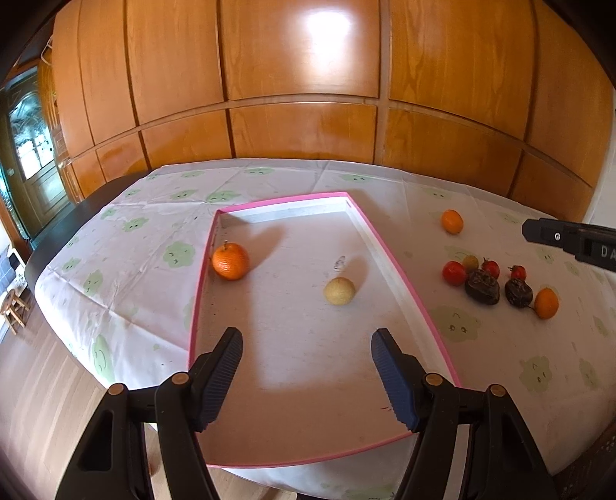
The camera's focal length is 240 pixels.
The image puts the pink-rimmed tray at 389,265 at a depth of 0.23 m.
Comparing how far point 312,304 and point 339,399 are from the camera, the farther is point 312,304.
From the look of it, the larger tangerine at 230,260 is 0.23 m from the camera.
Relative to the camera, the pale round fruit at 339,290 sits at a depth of 0.21 m.
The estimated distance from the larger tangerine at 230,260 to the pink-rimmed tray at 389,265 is 0.16 m.
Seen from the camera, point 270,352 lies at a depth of 0.19 m.
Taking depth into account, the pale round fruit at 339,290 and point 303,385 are 0.09 m apart.
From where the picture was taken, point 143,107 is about 0.50 m away.
